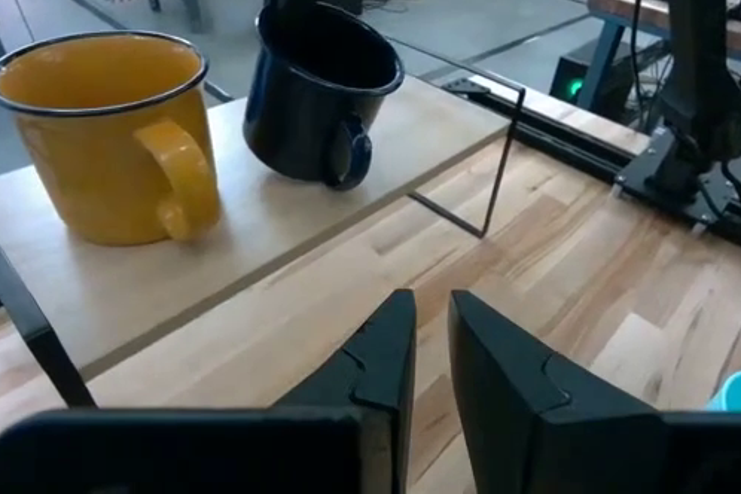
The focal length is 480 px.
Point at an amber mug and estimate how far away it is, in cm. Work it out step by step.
Position in the image: (98, 90)
Opposite edges: (92, 32), (110, 244)
Apparent size = sqrt((110 - 92)**2 + (244 - 32)**2) = 213 px
Real size ~ 13.6 cm
Distance from the camera = focal length * real size / apparent size = 480 * 13.6 / 213 = 30.6 cm
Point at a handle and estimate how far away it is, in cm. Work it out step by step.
Position in the image: (188, 210)
Opposite edges: (165, 121), (197, 234)
Apparent size = sqrt((197 - 165)**2 + (234 - 121)**2) = 117 px
Real size ~ 6.4 cm
Distance from the camera = focal length * real size / apparent size = 480 * 6.4 / 117 = 26.3 cm
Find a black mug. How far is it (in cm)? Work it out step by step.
Position in the image: (329, 64)
Opposite edges: (296, 177), (341, 9)
Apparent size = sqrt((341 - 296)**2 + (177 - 9)**2) = 174 px
Real size ~ 12.8 cm
Distance from the camera = focal length * real size / apparent size = 480 * 12.8 / 174 = 35.3 cm
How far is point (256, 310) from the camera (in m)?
0.458
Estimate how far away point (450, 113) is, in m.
0.474
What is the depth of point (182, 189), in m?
0.253
